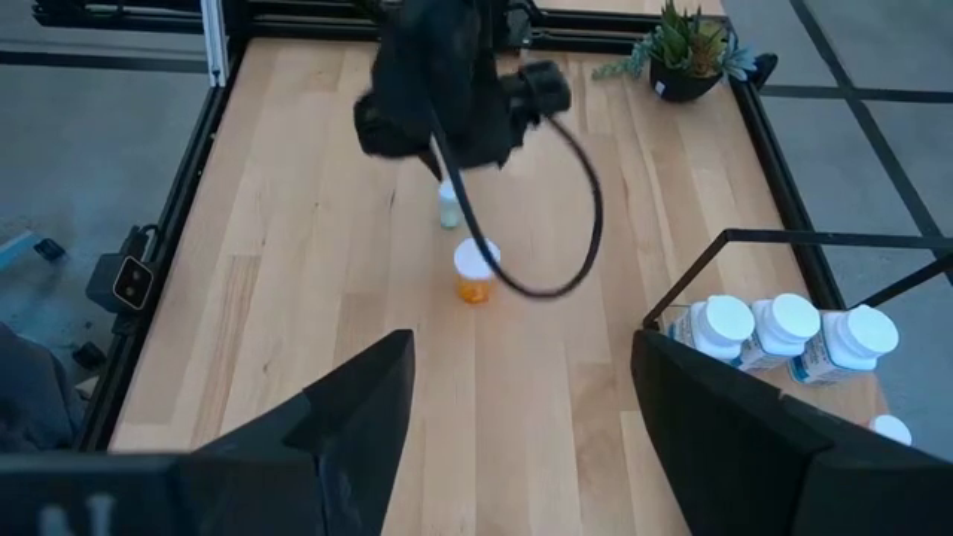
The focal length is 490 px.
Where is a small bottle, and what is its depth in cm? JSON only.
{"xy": [858, 335], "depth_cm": 38.4}
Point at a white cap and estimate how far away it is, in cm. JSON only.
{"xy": [888, 423], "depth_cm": 37.1}
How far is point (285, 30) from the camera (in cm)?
71.0
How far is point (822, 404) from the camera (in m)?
0.441
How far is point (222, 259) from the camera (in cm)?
53.0
